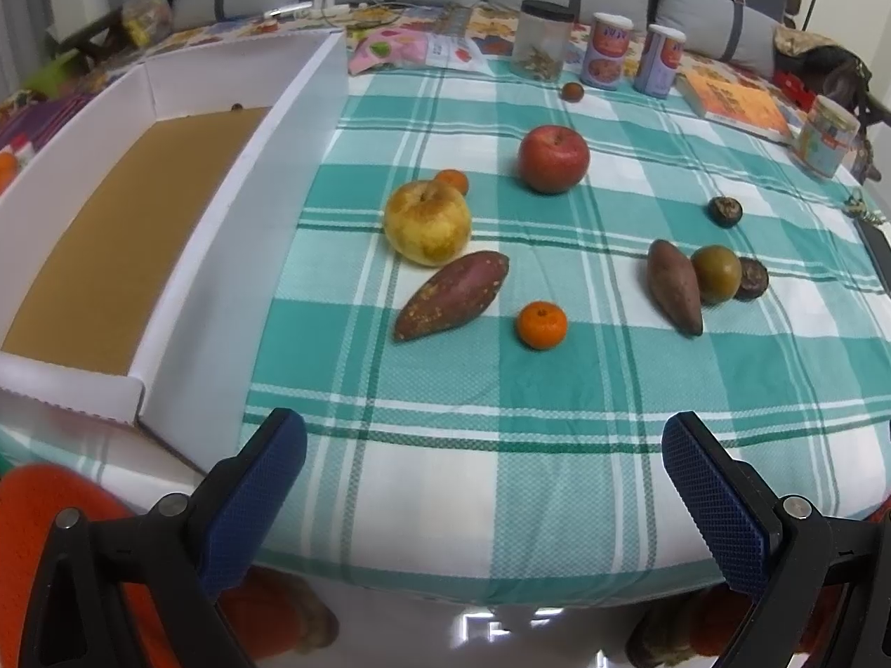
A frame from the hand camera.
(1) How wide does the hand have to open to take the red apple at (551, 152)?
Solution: 6.6 cm
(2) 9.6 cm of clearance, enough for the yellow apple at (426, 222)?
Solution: yes
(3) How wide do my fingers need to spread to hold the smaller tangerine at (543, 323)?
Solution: 3.4 cm
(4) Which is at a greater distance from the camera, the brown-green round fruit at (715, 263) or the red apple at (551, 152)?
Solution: the red apple
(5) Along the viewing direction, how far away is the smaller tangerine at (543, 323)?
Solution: 27.9 cm
